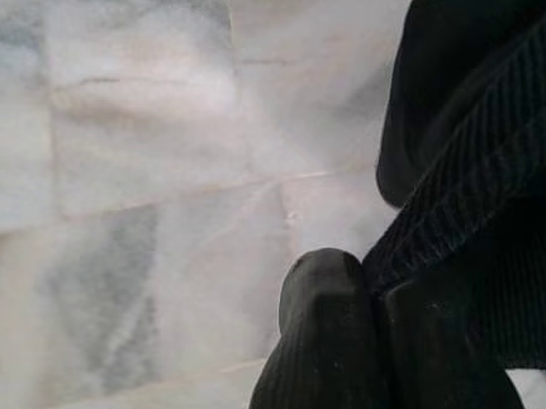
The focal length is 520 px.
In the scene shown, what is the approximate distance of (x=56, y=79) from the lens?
31.54 inches

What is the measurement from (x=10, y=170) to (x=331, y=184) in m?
0.46

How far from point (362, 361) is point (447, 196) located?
0.03 metres

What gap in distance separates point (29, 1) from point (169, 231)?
1.405 feet

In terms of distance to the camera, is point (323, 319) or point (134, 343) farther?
point (134, 343)

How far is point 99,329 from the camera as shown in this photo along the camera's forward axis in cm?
70.2

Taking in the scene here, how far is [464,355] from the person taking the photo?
59mm

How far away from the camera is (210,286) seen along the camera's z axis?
705 mm

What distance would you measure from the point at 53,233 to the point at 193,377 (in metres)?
0.28

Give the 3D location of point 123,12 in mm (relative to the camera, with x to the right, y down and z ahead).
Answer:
(-225, -293, 822)

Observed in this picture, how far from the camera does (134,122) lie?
77.4cm

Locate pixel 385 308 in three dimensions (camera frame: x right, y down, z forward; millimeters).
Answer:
(16, 14, 69)

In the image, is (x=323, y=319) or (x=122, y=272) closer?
(x=323, y=319)

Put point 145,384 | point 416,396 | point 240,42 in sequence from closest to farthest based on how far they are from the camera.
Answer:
point 416,396 → point 145,384 → point 240,42

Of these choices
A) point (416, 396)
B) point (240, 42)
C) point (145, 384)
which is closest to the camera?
point (416, 396)

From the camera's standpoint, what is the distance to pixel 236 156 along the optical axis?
749 millimetres

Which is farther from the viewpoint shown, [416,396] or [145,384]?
[145,384]

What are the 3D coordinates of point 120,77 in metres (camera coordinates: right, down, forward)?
(-0.222, -0.186, 0.794)

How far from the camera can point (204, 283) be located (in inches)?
27.83

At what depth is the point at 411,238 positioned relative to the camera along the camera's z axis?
0.08 meters

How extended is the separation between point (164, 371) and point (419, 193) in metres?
0.67

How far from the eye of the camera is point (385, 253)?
7.9 cm

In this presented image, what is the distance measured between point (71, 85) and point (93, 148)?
0.11 meters
